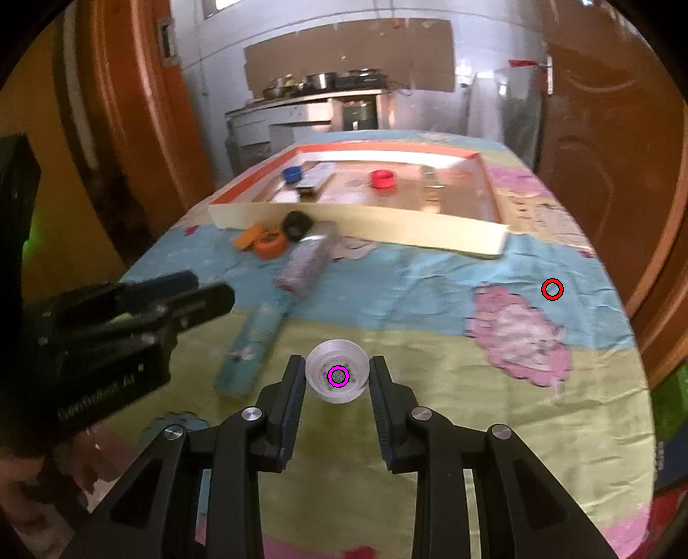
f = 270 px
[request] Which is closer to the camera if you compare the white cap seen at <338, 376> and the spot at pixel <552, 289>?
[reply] white cap seen at <338, 376>
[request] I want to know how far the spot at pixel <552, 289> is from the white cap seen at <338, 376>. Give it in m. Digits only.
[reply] 0.178
